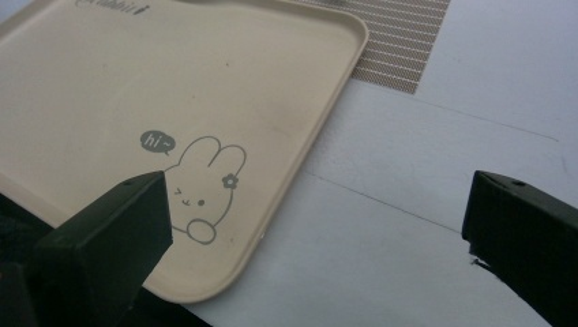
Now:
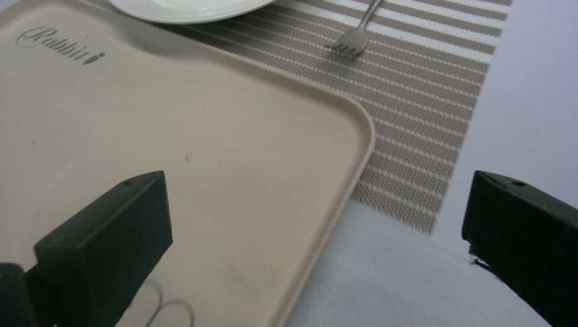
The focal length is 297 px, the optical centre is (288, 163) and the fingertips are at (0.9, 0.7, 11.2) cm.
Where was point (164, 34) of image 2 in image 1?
out of view
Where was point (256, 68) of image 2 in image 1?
[274, 2]
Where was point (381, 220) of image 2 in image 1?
[376, 88]
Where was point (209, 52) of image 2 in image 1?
out of view
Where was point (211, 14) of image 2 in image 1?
out of view
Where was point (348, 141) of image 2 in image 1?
[347, 43]
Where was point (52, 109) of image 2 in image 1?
[115, 44]
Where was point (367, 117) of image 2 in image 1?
[361, 24]
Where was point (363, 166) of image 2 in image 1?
[357, 58]
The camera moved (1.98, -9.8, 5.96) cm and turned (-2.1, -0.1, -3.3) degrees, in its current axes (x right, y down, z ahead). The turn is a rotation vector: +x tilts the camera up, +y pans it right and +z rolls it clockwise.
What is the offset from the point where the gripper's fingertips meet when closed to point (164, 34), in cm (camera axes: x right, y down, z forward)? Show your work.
Match in image 1: out of view, so can't triangulate
Depth by eye: about 25.8 cm
Right of the camera = (x - centre x) * depth / focal length = (164 - 288) * 25.8 / 297 = -10.8 cm
Down from the camera = (y - centre y) * depth / focal length = (34 - 163) * 25.8 / 297 = -11.2 cm
From the fingertips = (right, down, depth) - fingertips = (-10.8, -11.2, 25.8) - (0.9, 0.7, 11.2) = (-11.7, -11.9, 14.6) cm
Is that point where the fingertips would close? no
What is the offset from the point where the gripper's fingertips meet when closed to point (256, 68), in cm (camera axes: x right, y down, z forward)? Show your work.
Match in image 1: (274, 2)
Lens distortion: small
With the camera's turn undone = (274, 2) rotated by (2.1, 0.1, 3.3) degrees = (284, -13)
Shift in y = -13 - 68 = -81 px
Pixels from centre = -13 - 163 = -176 px
Depth = (focal length * move down - pixels from centre * move ahead) / shift = (297 * (-9.8) - (-176) * 5.96) / (-81) = (-2910.6 - (-1048.96)) / (-81) = -1861.64 / (-81) = 23.0 cm
Right of the camera = (x - centre x) * depth / focal length = (256 - 288) * 23.0 / 297 = -2.5 cm
Down from the camera = (y - centre y) * depth / focal length = (68 - 163) * 23.0 / 297 = -7.4 cm
From the fingertips = (right, down, depth) - fingertips = (-2.5, -7.4, 23.0) - (0.9, 0.7, 11.2) = (-3.4, -8.1, 11.8) cm
Is that point where the fingertips would close? no
